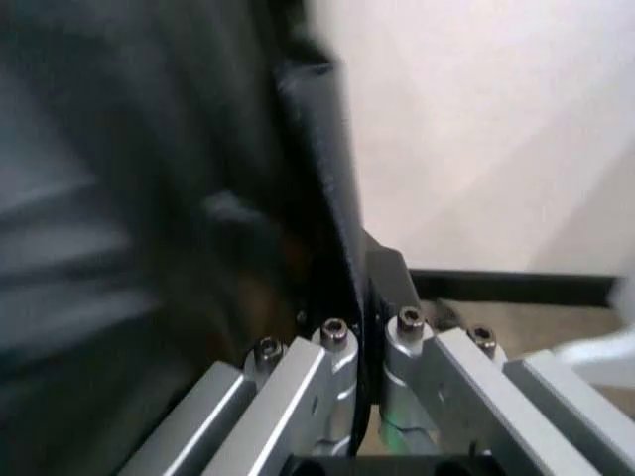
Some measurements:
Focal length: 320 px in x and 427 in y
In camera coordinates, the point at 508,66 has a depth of 37.7cm.
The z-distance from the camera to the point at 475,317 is 55.3cm.
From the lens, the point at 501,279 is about 54.7cm away.
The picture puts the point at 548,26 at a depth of 35.3cm.
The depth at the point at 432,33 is 36.8cm.
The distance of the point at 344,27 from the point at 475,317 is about 41.7cm.
